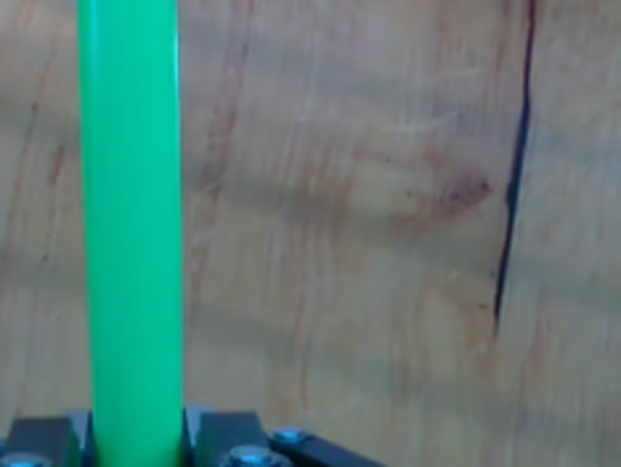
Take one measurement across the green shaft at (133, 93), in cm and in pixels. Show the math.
True span ~ 1.1 cm
Edge pixels: (79, 95), (175, 92)
Span in pixels = sqrt((175 - 79)**2 + (95 - 92)**2) = 96 px
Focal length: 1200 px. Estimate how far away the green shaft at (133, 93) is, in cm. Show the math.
Distance from the camera = focal length * true span / span in pixels = 1200 * 1.1 / 96 = 13.8 cm
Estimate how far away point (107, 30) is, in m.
0.141
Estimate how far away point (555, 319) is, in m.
0.330
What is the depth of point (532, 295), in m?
0.331
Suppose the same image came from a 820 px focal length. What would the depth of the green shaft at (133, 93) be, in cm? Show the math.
Distance from the camera = focal length * true span / span in pixels = 820 * 1.1 / 96 = 9.4 cm
